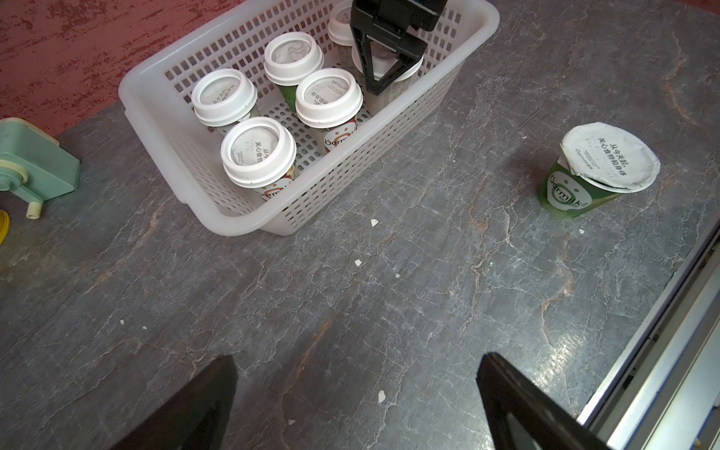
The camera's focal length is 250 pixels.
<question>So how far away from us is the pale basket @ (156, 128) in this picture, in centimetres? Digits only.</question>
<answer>24.0</answer>
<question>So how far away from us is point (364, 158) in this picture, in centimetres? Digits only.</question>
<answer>27.6</answer>
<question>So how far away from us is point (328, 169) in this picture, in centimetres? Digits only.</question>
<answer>19.6</answer>
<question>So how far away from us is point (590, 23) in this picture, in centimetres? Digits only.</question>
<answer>40.0</answer>
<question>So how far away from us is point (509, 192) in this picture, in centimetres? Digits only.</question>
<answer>29.0</answer>
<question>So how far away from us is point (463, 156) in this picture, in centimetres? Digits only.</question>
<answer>31.7</answer>
